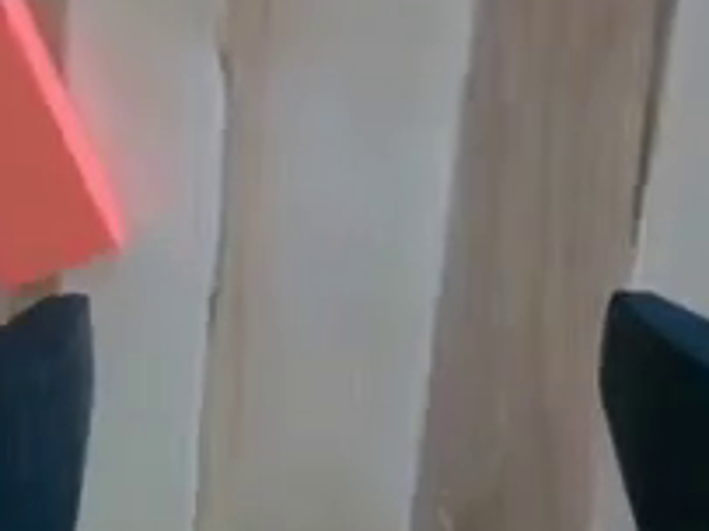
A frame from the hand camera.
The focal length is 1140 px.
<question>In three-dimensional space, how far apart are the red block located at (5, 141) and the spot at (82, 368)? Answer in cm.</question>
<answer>I get 14.8 cm.</answer>
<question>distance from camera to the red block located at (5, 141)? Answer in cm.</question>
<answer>Roughly 23.2 cm from the viewpoint.</answer>
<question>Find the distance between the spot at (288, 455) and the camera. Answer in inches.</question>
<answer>Approximately 11.1 in.</answer>
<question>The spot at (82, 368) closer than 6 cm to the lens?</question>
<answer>No</answer>
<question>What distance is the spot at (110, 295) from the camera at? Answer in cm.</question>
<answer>26.3 cm from the camera.</answer>
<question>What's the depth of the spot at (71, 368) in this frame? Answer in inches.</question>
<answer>The camera is 3.7 in from the spot at (71, 368).</answer>
